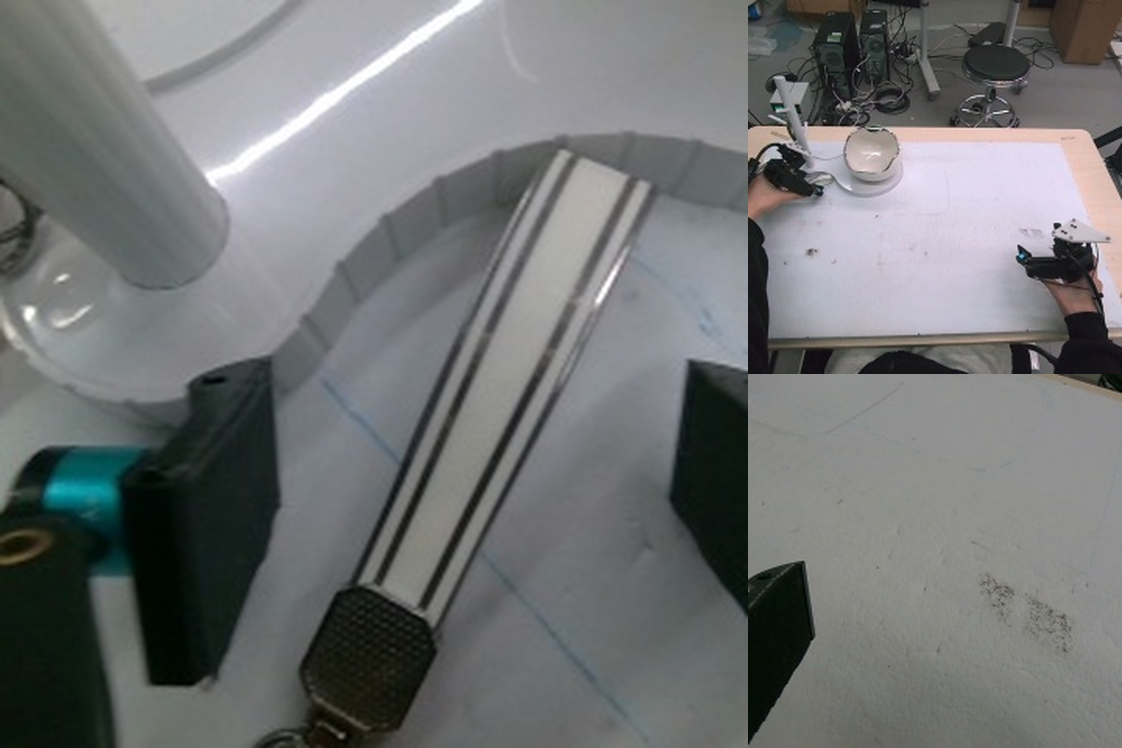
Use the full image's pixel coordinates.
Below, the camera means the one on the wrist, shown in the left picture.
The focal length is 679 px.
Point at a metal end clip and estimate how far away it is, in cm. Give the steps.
Pixel: (370, 655)
Opposite edges: (305, 660), (403, 714)
Apparent size = √((403 - 305)² + (714 - 660)²) = 112 px
Actual size ≈ 1.5 cm
Depth = focal length · actual size / apparent size = 679 · 1.5 / 112 = 9.1 cm
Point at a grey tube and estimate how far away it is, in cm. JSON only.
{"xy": [44, 125], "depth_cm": 6.9}
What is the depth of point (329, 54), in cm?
11.5
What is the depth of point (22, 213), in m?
0.10
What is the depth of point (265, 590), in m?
0.11
